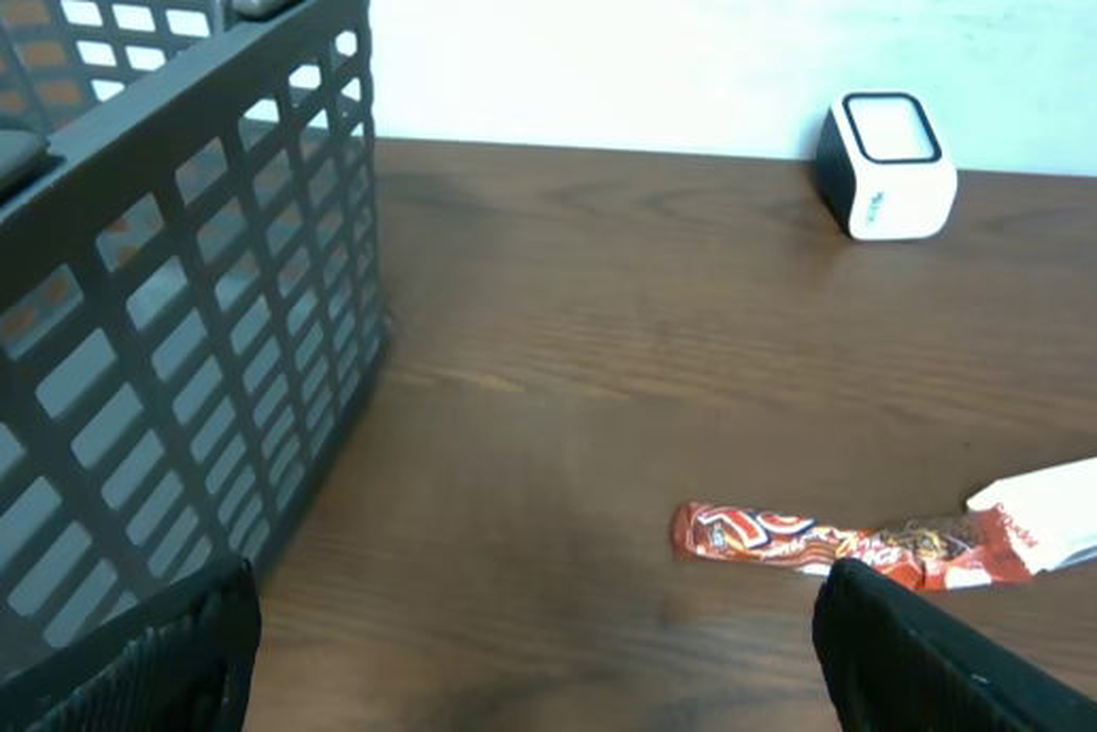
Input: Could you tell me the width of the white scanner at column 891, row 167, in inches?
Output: 4.7 inches
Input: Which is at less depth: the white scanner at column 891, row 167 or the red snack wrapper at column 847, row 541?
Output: the red snack wrapper
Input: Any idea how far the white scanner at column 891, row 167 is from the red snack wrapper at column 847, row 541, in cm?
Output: 33.6 centimetres
